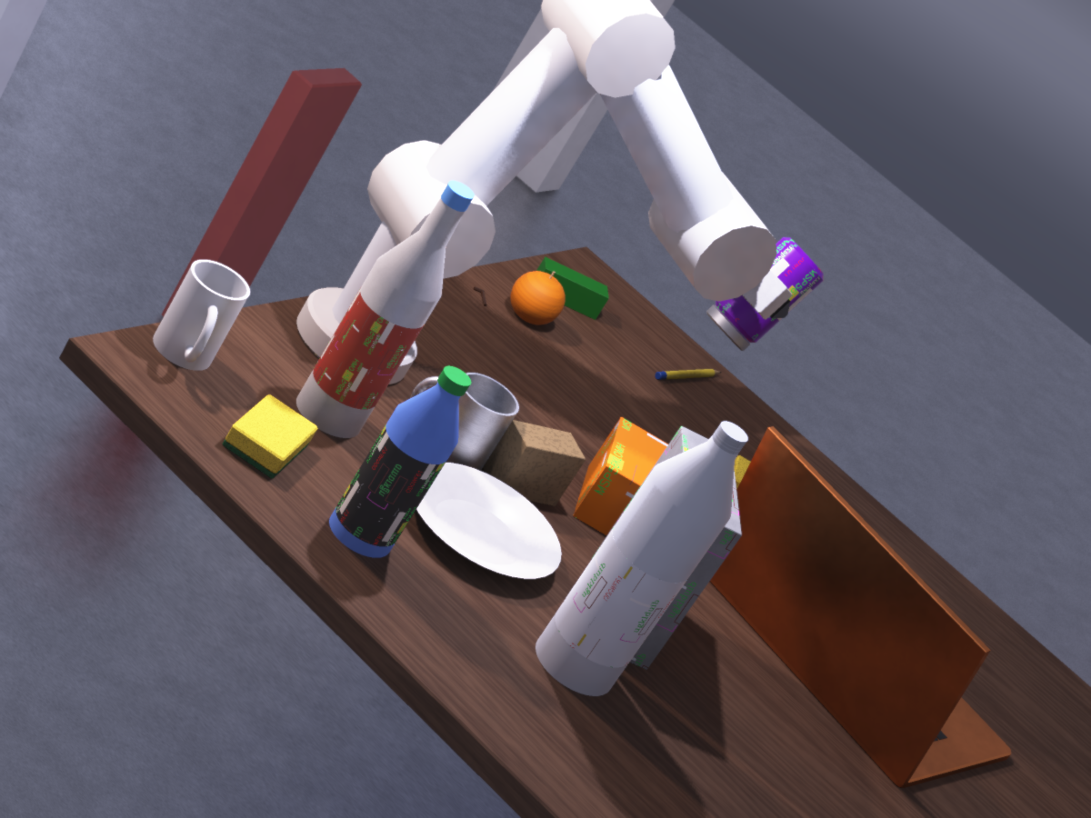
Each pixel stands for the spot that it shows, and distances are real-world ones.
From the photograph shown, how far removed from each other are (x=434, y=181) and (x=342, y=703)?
1463 mm

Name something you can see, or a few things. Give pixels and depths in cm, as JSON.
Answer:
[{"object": "pen", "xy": [685, 374], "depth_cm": 315.3}, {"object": "sponge", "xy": [270, 436], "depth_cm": 248.0}]

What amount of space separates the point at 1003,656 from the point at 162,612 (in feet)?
4.72

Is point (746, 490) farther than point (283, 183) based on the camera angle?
No

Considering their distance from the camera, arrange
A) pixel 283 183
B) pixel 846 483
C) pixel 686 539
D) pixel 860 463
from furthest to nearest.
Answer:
pixel 860 463 → pixel 283 183 → pixel 846 483 → pixel 686 539

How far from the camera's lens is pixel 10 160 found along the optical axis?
4755 millimetres

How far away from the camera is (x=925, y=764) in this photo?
104.66 inches

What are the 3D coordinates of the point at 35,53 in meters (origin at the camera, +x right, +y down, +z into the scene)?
(-1.069, -0.745, 5.174)

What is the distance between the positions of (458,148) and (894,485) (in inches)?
124.99

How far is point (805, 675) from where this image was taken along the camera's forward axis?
2.68 metres

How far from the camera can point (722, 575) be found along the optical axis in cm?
274.7

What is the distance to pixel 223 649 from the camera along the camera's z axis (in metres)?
3.86

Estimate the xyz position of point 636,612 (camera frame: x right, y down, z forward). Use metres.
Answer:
(0.089, 0.197, 2.397)

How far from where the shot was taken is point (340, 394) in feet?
8.44

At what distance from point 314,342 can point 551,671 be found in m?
0.50

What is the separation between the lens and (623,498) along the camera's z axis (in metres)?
2.71

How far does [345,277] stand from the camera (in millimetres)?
5079

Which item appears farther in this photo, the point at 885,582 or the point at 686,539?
the point at 885,582
